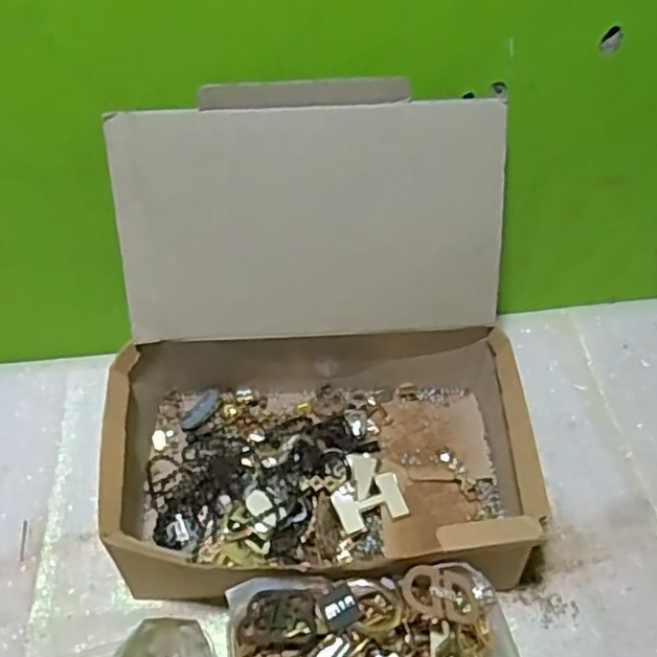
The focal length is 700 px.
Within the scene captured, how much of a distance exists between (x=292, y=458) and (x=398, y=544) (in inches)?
4.54

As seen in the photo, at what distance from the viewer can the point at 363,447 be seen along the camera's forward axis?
64.0 cm

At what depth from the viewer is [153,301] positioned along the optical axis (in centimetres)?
58.9

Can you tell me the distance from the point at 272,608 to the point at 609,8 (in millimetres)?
497

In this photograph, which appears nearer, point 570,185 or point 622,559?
point 622,559

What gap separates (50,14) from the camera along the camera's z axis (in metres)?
0.491

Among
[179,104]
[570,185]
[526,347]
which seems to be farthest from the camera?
[526,347]

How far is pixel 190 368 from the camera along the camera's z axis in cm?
64.5

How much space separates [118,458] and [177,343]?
120 millimetres

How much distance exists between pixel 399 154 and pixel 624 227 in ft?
0.894

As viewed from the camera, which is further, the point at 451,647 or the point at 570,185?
the point at 570,185

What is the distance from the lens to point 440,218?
56.7 cm

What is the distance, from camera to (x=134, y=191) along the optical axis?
560 mm

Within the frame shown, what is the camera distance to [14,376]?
713 mm

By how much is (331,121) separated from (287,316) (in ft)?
0.535

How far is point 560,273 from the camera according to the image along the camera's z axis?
713mm

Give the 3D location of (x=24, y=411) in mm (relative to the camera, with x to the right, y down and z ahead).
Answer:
(-298, 82, 685)

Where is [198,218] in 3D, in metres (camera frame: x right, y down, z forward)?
(-0.107, -0.090, 0.572)

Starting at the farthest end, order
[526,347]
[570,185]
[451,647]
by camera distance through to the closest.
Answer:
[526,347] → [570,185] → [451,647]

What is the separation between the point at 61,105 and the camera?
0.522m

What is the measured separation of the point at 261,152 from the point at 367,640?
1.217 feet

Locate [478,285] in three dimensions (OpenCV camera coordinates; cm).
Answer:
(12.6, -3.7, 58.6)
